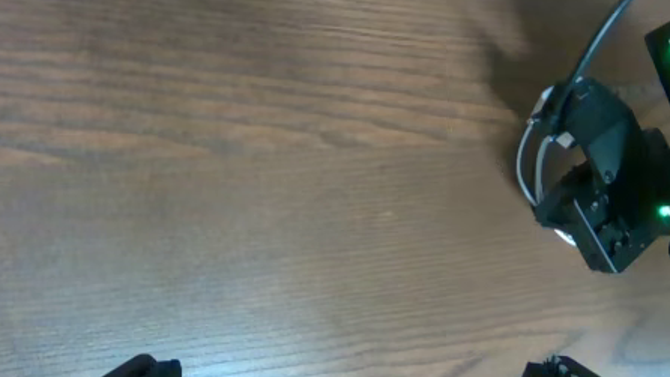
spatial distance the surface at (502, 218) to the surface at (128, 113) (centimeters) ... 30.2
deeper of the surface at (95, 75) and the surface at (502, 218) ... surface at (502, 218)
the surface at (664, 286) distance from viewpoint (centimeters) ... 47.5
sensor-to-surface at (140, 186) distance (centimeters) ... 32.1
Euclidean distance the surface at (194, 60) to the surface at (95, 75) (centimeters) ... 6.3
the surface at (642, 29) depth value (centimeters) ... 49.0
